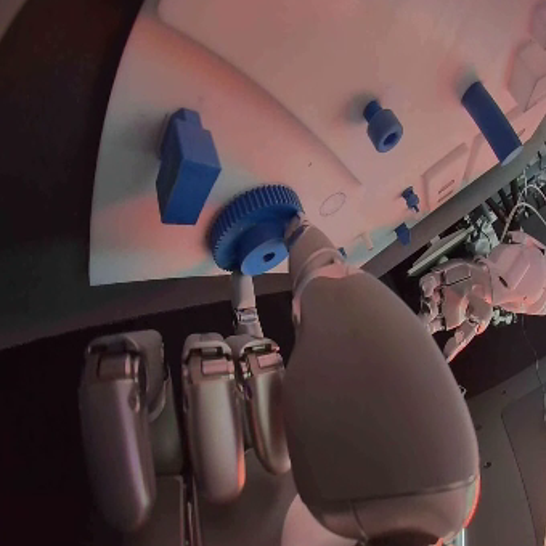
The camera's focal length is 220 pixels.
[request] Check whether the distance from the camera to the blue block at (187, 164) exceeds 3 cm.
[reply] yes
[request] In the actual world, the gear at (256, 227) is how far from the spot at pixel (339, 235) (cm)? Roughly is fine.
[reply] It's about 12 cm.
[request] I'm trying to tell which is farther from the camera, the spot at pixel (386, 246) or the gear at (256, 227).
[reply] It would be the spot at pixel (386, 246).
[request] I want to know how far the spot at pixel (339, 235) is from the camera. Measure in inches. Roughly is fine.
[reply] The camera is 8 in from the spot at pixel (339, 235).
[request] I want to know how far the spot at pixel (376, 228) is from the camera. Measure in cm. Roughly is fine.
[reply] Close to 25 cm.
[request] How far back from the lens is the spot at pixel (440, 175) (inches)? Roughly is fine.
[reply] It's about 7 in away.
